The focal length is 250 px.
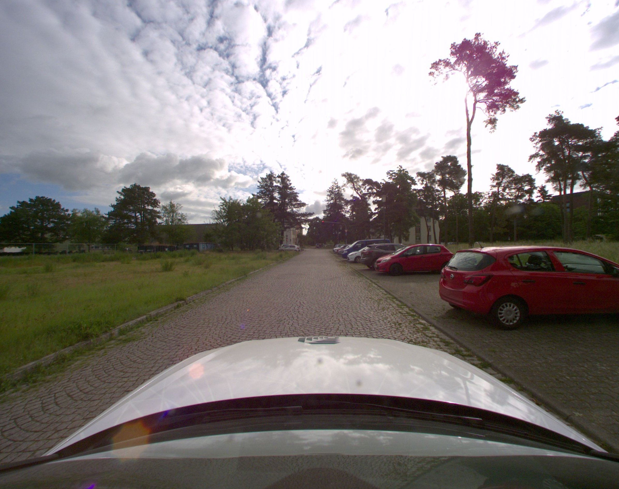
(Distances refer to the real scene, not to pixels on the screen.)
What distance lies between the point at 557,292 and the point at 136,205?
269 ft

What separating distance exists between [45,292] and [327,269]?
465 inches

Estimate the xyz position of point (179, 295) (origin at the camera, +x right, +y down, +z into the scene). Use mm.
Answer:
(-3678, 1442, 7229)

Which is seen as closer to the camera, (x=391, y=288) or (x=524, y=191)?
(x=391, y=288)

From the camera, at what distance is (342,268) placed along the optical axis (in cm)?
1635

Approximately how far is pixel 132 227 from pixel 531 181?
10331 cm

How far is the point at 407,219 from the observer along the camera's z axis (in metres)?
59.0

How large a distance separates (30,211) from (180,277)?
92.6 m

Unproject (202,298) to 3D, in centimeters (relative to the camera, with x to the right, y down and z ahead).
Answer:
(-337, 167, 804)

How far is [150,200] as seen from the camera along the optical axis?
250ft

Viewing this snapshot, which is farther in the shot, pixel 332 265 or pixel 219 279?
pixel 332 265

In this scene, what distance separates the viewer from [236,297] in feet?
24.8

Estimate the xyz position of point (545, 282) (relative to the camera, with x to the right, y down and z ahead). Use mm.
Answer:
(4269, 680, 4443)

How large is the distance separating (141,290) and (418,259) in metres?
11.5

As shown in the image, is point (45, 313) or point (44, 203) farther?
point (44, 203)

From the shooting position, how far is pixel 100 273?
51.6 feet

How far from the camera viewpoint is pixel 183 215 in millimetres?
71599

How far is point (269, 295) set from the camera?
7750mm

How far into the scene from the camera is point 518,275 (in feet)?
14.8

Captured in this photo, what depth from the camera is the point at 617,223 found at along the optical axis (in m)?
73.2

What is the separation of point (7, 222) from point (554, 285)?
104043 millimetres

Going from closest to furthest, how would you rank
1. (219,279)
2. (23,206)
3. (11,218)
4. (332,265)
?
(219,279), (332,265), (11,218), (23,206)

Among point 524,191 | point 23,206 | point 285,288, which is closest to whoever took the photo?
point 285,288
